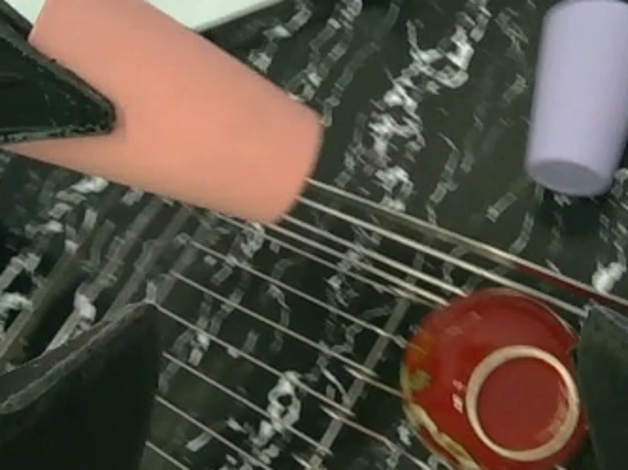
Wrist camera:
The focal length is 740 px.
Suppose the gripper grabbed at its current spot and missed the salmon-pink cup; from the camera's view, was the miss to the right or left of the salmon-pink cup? right
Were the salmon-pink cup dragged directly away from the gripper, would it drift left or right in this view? left
